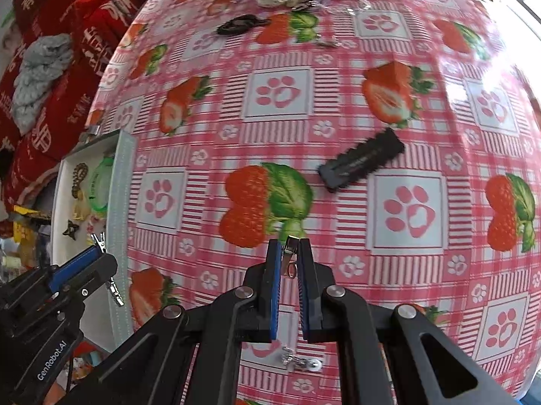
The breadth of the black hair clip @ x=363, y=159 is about 2.6cm.
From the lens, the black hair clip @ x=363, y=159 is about 19.3cm away.
